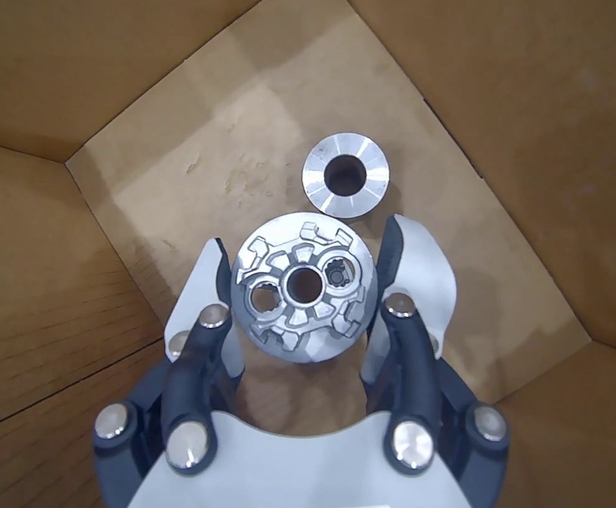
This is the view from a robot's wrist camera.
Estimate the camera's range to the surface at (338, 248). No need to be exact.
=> 11 centimetres.
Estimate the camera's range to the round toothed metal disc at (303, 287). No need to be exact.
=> 11 centimetres.
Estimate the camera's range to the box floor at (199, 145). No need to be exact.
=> 19 centimetres.
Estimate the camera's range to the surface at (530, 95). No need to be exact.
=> 10 centimetres.
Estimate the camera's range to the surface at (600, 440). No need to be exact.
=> 12 centimetres.
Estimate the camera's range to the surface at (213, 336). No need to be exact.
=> 9 centimetres.
